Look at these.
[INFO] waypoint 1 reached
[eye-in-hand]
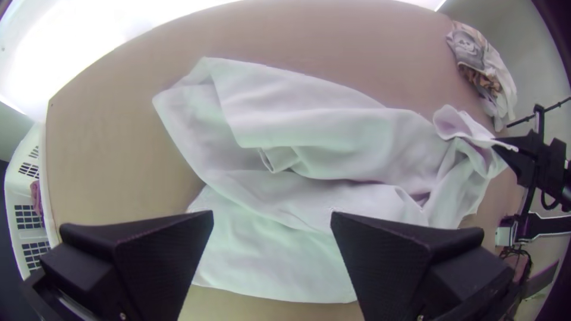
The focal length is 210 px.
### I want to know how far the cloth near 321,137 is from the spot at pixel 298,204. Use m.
About 0.070 m

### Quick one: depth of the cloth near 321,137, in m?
About 0.190 m

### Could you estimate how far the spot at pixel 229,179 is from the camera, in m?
About 0.212 m

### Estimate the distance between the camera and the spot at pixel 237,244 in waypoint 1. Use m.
About 0.217 m

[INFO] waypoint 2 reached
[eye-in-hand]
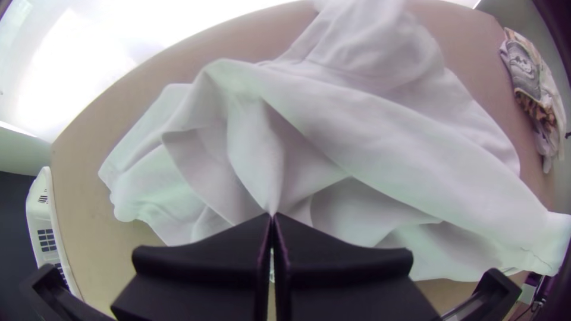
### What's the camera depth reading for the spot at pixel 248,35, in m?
About 0.213 m

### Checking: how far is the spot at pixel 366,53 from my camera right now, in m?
About 0.149 m

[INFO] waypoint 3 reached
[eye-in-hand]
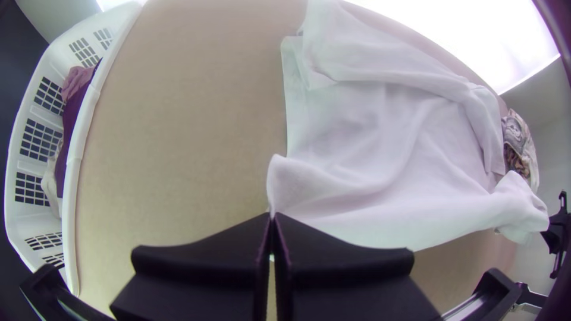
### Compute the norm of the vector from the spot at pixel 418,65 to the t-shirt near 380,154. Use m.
About 0.238 m

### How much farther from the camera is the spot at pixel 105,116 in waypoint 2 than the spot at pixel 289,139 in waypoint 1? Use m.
0.042 m

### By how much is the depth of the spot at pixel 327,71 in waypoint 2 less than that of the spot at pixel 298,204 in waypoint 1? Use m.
0.039 m

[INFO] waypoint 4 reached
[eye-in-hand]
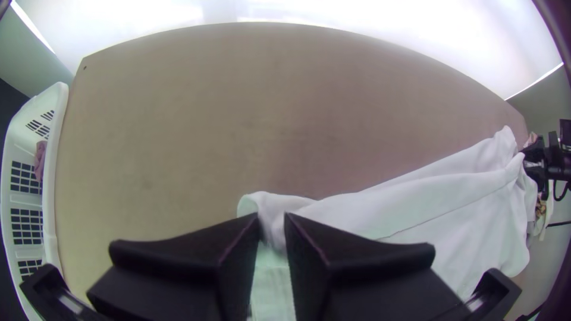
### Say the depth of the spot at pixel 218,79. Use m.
About 0.185 m

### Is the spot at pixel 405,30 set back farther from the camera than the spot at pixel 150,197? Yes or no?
Yes

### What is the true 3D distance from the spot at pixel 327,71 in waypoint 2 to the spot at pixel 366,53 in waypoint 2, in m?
About 0.041 m

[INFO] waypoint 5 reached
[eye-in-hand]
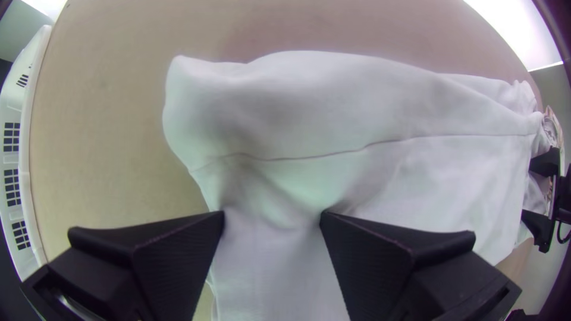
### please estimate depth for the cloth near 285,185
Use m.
About 0.112 m

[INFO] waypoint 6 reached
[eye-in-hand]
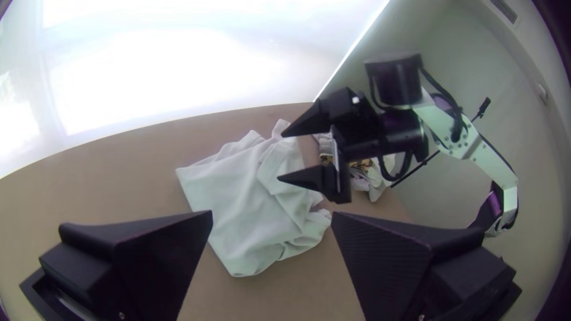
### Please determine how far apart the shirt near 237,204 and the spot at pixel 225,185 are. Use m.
About 0.040 m

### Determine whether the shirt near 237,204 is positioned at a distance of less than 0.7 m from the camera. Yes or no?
Yes

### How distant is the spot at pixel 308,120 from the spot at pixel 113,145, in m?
About 0.390 m

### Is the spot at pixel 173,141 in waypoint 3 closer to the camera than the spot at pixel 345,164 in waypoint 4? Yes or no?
No

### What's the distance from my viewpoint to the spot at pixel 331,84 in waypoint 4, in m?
About 0.191 m

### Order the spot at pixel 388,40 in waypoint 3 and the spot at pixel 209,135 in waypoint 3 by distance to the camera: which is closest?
The spot at pixel 209,135 in waypoint 3

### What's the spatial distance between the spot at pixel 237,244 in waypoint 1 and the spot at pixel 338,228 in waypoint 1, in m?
About 0.150 m

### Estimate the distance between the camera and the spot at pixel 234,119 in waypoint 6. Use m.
About 0.526 m

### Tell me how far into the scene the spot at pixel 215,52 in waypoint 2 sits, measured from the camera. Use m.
About 0.215 m

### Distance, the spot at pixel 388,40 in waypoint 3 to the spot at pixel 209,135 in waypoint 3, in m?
About 0.348 m

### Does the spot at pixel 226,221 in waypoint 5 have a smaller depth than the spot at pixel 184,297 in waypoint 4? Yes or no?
No

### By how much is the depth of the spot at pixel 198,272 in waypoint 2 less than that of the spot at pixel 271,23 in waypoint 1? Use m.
0.239 m

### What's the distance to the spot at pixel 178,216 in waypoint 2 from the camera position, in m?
About 0.184 m

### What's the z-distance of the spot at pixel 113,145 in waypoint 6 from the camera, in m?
About 0.337 m

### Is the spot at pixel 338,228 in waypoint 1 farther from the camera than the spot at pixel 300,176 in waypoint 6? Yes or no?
No

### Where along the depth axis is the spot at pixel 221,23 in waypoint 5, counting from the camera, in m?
About 0.115 m

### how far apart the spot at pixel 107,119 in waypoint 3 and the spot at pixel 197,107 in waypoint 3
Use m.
About 0.136 m

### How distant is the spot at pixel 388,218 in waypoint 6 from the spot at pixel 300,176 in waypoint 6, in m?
About 0.488 m

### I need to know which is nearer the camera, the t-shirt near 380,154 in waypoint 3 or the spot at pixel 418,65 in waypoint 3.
The t-shirt near 380,154 in waypoint 3

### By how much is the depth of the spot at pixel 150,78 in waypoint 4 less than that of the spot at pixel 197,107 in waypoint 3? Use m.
0.038 m

